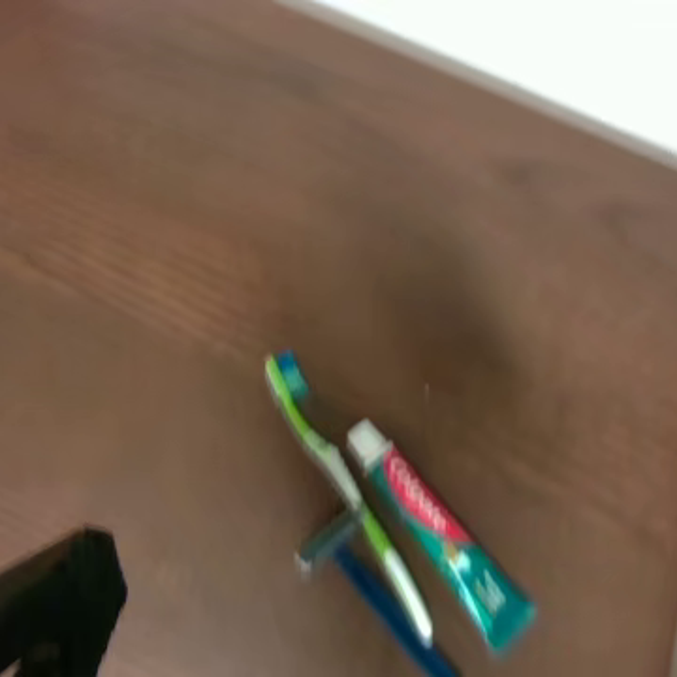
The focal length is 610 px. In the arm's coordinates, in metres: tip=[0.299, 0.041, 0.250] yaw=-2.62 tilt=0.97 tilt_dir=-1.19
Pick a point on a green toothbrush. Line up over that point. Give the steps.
Green toothbrush: at (288, 386)
Where the gripper would land: (292, 639)
Error right in the image ≈ -0.014 m
Error up in the image ≈ 0.140 m
Image right, in the arm's axes = (cos(yaw), sin(yaw)) = (cos(-2.62), sin(-2.62)) = (-0.867, -0.498)
Image up, in the arm's axes = (-sin(yaw), cos(yaw)) = (0.498, -0.867)
Move = error right · image right + error up · image up = -0.014 · (-0.867, -0.498) + 0.140 · (0.498, -0.867) = (0.082, -0.114) m
New position = tip + move = (0.299, 0.041) + (0.082, -0.114) = (0.381, -0.073) m
Length of the move = √(0.082² + (-0.114)²) = 0.140 m
Lined up before moving (within 0.02 m)? 0.140 ≥ 0.02, so no
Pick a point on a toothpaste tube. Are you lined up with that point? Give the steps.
Toothpaste tube: at (501, 612)
Where the gripper would land: (292, 639)
Error right in the image ≈ 0.114 m
Error up in the image ≈ 0.015 m
Image right, in the arm's axes = (cos(yaw), sin(yaw)) = (cos(-2.62), sin(-2.62)) = (-0.867, -0.498)
Image up, in the arm's axes = (-sin(yaw), cos(yaw)) = (0.498, -0.867)
Move = error right · image right + error up · image up = 0.114 · (-0.867, -0.498) + 0.015 · (0.498, -0.867) = (-0.091, -0.070) m
New position = tip + move = (0.299, 0.041) + (-0.091, -0.070) = (0.208, -0.029) m
Length of the move = √((-0.091)² + (-0.070)²) = 0.115 m
Lined up (within 0.02 m)? 0.115 ≥ 0.02, so no
